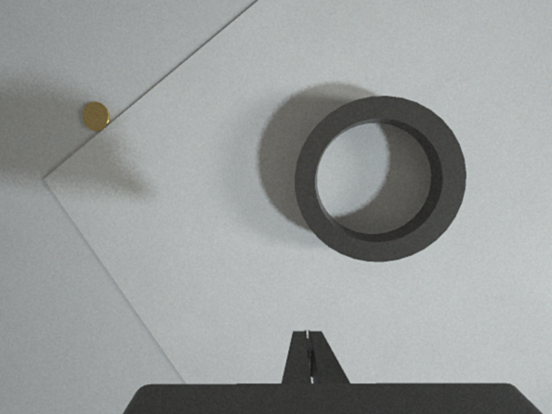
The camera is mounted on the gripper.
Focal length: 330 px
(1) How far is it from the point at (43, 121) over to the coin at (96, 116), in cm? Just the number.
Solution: 4.8
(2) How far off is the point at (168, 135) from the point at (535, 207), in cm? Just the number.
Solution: 25.5
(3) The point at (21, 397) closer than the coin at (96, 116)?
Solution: no
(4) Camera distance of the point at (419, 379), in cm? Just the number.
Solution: 23.5
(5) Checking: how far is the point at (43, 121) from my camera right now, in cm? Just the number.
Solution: 26.2
